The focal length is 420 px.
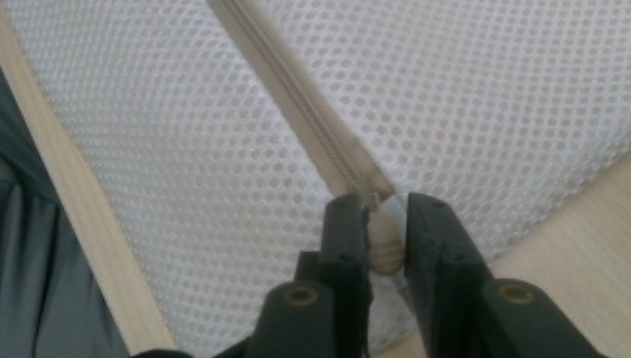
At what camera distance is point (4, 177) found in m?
0.250

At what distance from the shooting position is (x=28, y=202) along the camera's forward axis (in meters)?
0.256

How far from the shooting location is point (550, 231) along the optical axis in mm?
123

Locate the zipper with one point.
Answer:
(275, 84)

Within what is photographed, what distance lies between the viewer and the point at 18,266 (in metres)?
0.238

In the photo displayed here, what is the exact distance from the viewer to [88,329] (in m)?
0.227

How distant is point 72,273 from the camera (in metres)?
0.247
